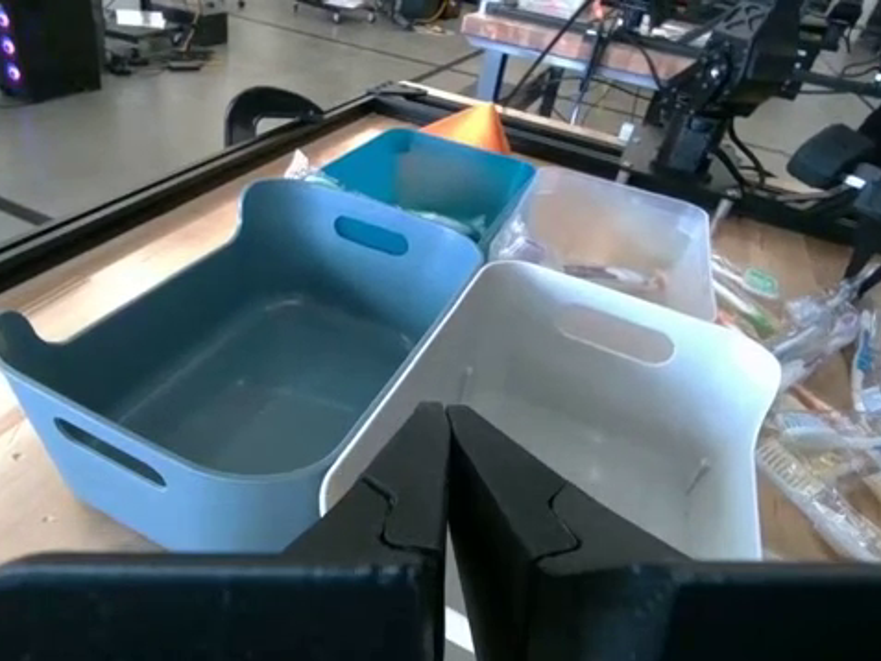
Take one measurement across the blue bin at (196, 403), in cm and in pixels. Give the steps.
True size ~ 21.8 cm
Opposite edges: (60, 469), (481, 260)
Size in pixels = sqrt((481 - 60)**2 + (469 - 260)**2) = 470 px
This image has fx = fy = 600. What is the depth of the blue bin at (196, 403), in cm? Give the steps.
Depth = focal length * true size / size in pixels = 600 * 21.8 / 470 = 27.8 cm
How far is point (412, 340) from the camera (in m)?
0.36
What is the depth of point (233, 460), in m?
0.28
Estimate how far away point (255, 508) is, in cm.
18.8
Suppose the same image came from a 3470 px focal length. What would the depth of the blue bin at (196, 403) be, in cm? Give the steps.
Depth = focal length * true size / size in pixels = 3470 * 21.8 / 470 = 160.9 cm
